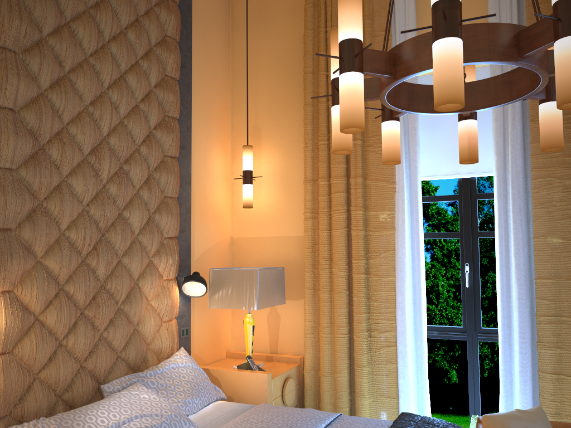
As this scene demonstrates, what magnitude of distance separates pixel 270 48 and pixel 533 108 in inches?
88.3

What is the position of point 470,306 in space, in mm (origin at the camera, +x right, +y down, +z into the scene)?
(1441, 636, 3842)

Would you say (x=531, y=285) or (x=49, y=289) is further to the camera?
(x=531, y=285)

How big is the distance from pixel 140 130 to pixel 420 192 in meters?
2.08

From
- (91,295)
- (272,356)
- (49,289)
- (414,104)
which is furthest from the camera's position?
(272,356)

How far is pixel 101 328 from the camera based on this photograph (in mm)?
2893

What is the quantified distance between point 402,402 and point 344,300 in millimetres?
842

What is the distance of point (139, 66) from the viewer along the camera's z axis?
3.27 m

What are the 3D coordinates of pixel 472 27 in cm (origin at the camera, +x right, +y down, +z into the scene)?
(62, -65, 163)

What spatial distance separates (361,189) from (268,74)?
143cm

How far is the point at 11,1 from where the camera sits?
2.41 m

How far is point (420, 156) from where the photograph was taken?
4.05m

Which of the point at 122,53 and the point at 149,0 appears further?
the point at 149,0

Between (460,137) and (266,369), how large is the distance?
2.36 meters

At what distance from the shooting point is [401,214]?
3.71 meters

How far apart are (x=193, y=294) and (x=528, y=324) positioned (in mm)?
2344

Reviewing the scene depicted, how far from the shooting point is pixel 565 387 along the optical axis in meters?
3.25

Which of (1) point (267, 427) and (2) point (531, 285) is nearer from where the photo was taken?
(1) point (267, 427)

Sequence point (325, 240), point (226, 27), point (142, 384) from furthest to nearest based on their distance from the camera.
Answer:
1. point (226, 27)
2. point (325, 240)
3. point (142, 384)

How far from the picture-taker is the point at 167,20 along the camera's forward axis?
11.7 ft

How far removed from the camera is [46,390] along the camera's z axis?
2.52 m

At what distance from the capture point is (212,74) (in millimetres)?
4271

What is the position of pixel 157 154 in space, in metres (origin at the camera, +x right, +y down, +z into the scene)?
(-0.88, -0.48, 3.39)
